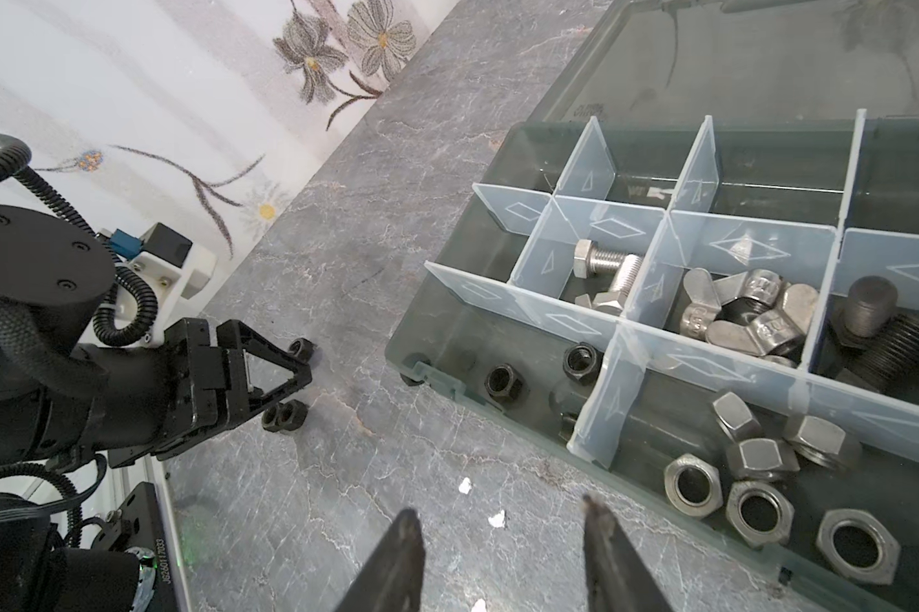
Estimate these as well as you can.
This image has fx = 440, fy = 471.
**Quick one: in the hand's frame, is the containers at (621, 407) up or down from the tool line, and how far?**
Go 68 mm down.

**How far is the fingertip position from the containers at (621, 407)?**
147 mm from the fingertips.

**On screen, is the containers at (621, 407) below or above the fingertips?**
The containers at (621, 407) appears above the fingertips in the camera image.

